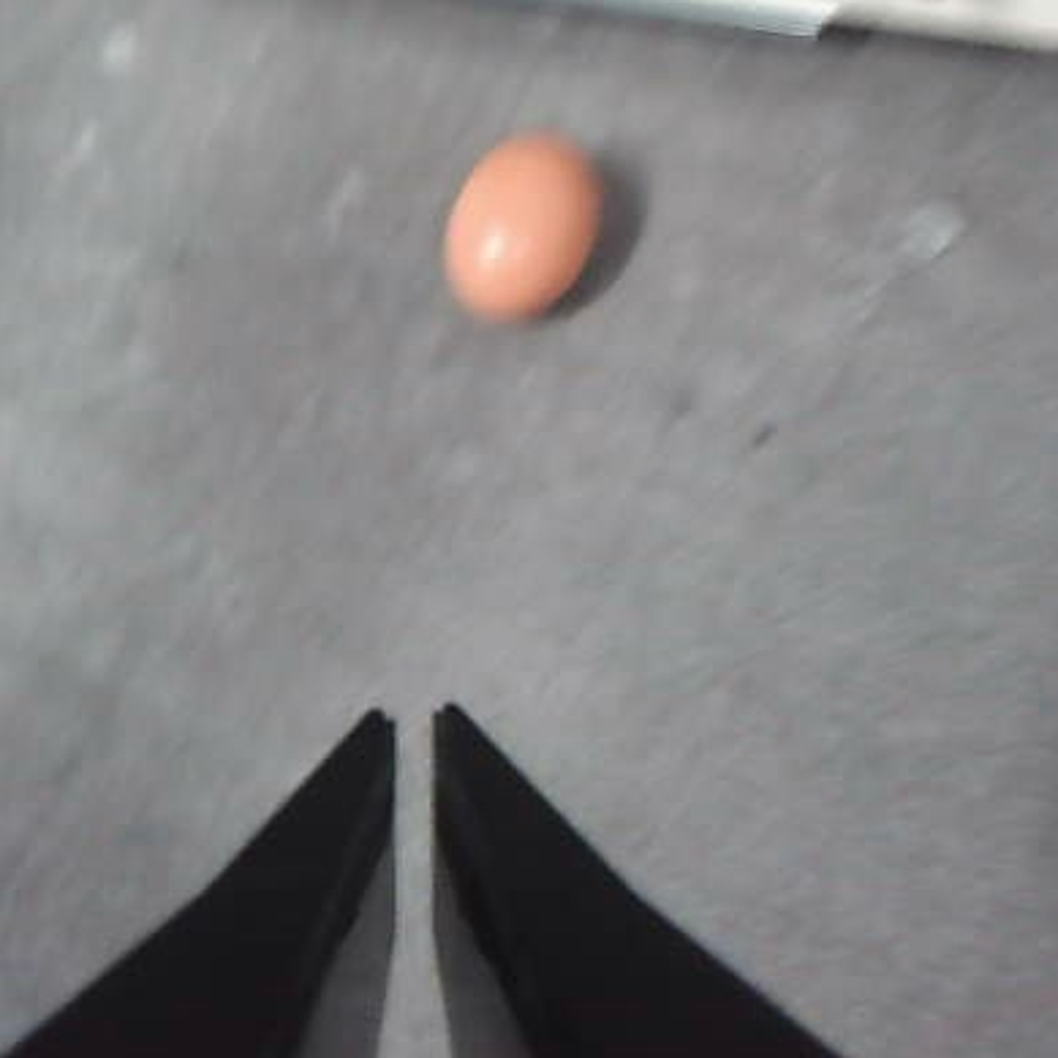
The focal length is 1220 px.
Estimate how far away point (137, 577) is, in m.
0.391
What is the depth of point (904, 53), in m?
0.377
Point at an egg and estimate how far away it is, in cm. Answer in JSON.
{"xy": [523, 224], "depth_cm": 35.6}
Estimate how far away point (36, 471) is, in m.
0.422
